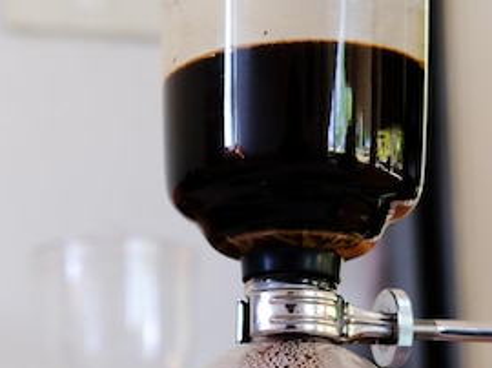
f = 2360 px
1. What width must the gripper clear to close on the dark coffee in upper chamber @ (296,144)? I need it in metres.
0.090
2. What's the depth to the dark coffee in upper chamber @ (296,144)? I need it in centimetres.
81.5
